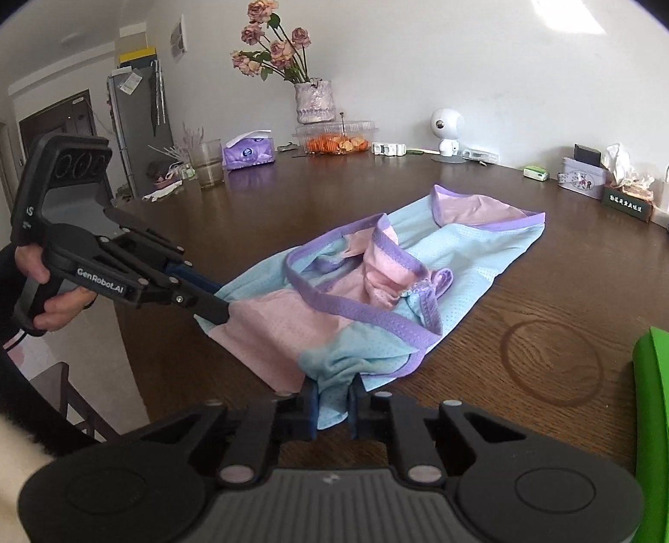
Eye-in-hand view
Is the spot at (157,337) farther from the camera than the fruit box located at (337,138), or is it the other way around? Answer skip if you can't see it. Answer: fruit box located at (337,138)
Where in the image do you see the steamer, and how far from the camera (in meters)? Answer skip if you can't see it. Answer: skip
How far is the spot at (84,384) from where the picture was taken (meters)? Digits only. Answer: 1.210
